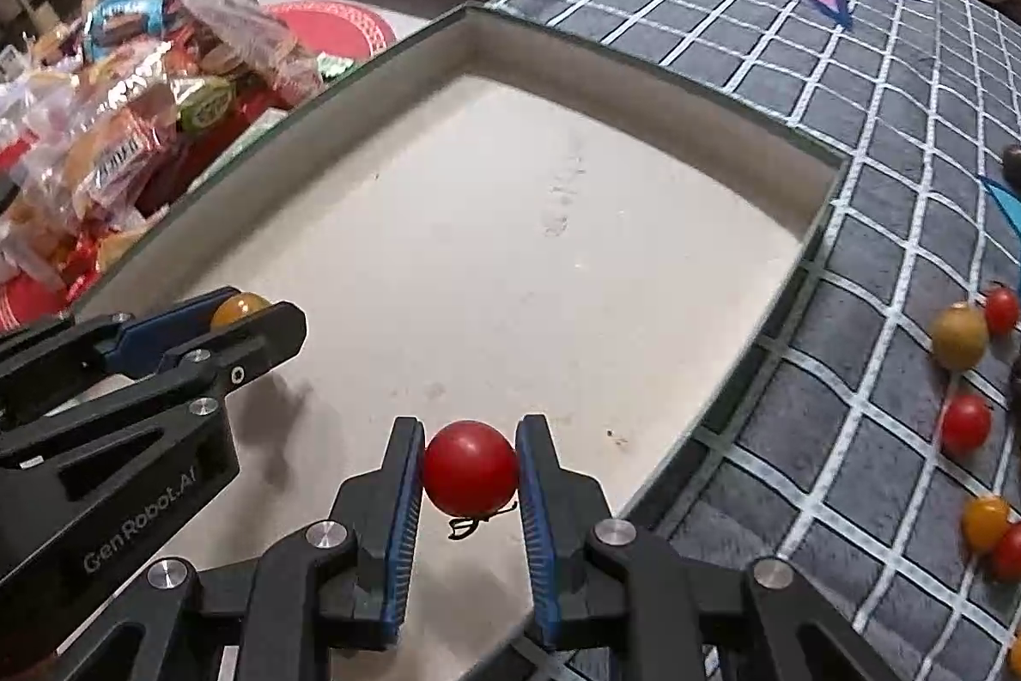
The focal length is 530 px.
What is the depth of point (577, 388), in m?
0.17
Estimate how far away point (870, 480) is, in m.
0.13
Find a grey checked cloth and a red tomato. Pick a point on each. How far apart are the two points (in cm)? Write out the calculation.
Grey checked cloth: at (866, 145), depth ≈ 20.4 cm
Red tomato: at (470, 467), depth ≈ 10.5 cm
Offset across the image ≈ 23.3 cm
Depth offset = 20.4 - 10.5 = 9.9 cm
Straight-line distance = sqrt(offset across the image^2 + depth offset^2) = sqrt(23.3^2 + 9.9^2) = 25.3 cm
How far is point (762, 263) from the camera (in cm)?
18.1
